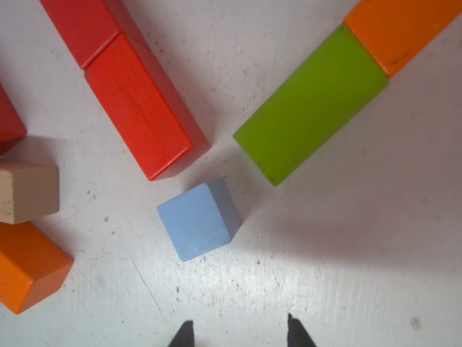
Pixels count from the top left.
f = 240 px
Guess how far the orange brick seen at (8, 256) is from the lens. (Unit: meters) Number only.

0.145

Guess how far the green brick seen at (340, 79) is from the lens. (Unit: meters) Number only.

0.103

Guess how far the light blue block is from the lens. (Unit: meters) Number only.

0.120

How wide is the green brick seen at (340, 79) from the gripper's point of view, in meters? Number only.

0.031

